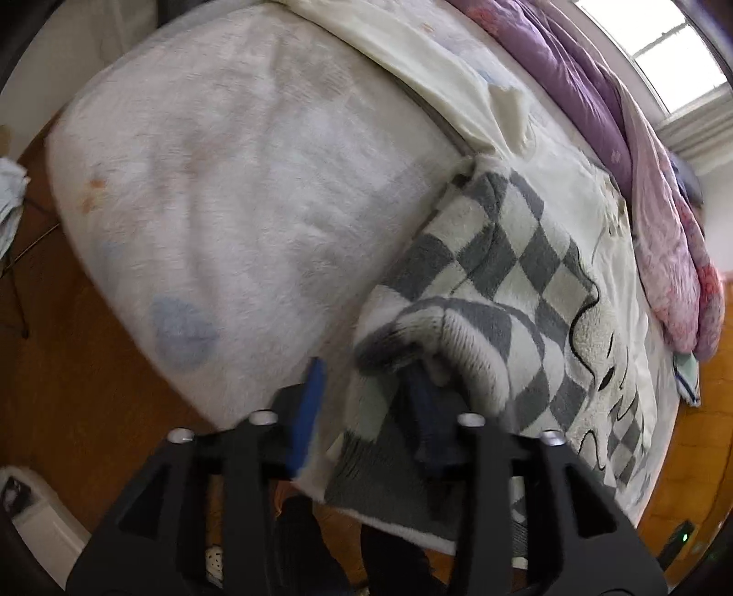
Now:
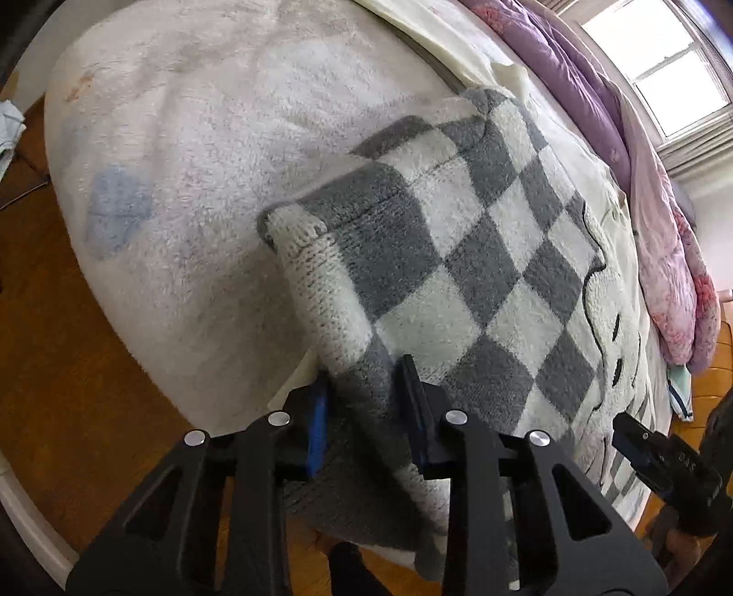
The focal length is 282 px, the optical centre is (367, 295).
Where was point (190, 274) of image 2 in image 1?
[259, 380]
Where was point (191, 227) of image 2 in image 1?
[252, 345]
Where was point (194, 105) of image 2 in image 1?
[218, 218]
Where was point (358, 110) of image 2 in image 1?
[366, 197]
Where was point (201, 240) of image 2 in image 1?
[262, 355]
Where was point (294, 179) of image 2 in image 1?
[324, 291]
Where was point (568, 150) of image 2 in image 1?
[567, 175]
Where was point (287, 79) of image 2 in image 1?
[297, 173]
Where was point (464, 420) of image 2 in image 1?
on the gripper
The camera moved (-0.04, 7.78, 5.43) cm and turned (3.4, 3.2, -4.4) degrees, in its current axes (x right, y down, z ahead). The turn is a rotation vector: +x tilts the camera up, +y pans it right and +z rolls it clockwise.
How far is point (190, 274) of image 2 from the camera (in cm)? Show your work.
Match in image 1: (259, 380)
Lens distortion: too large to triangulate
Estimated depth: about 12.7 cm
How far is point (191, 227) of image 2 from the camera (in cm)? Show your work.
Match in image 1: (252, 345)
Lens distortion: too large to triangulate
Estimated depth: about 13.0 cm
